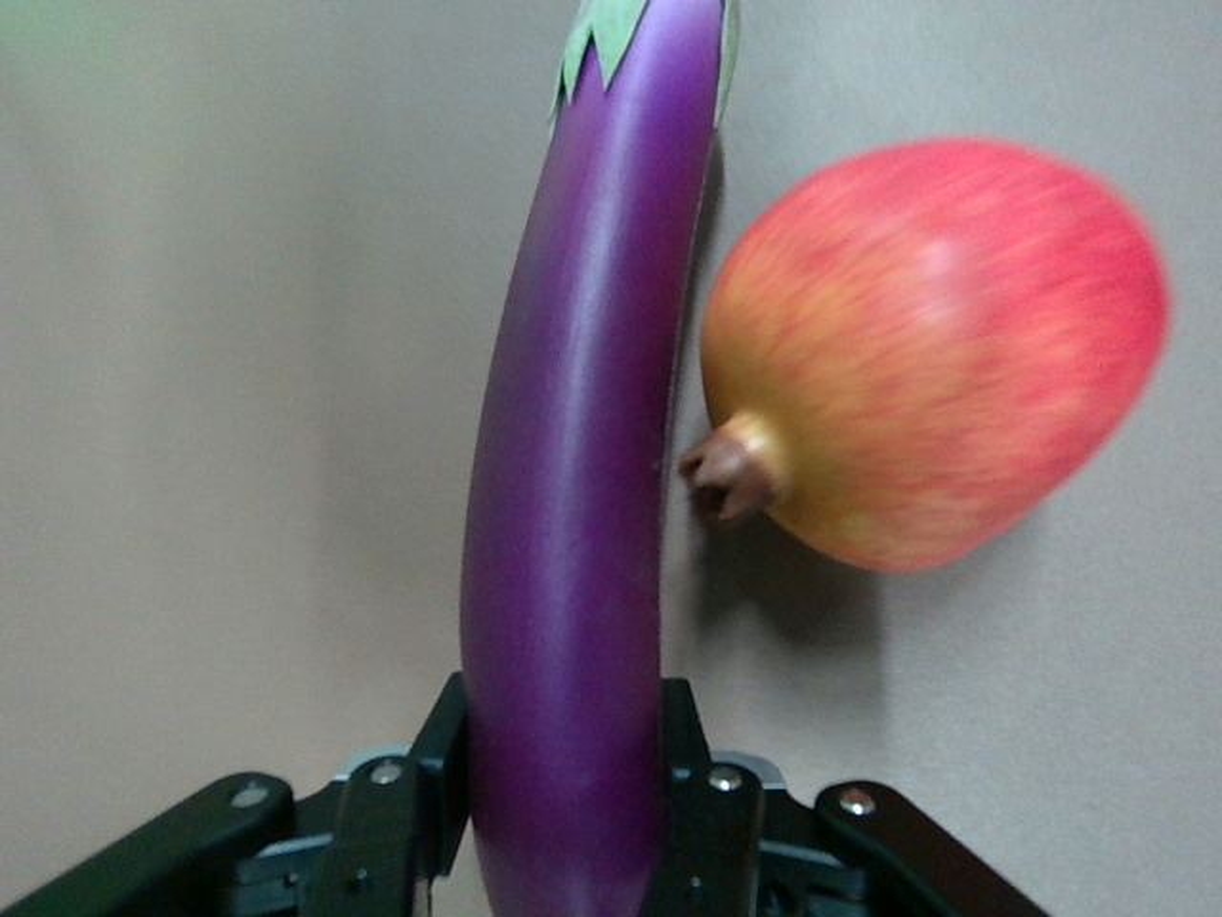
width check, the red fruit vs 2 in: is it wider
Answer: yes
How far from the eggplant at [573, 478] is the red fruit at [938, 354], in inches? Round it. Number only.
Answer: 2
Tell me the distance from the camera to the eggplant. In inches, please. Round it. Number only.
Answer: 5
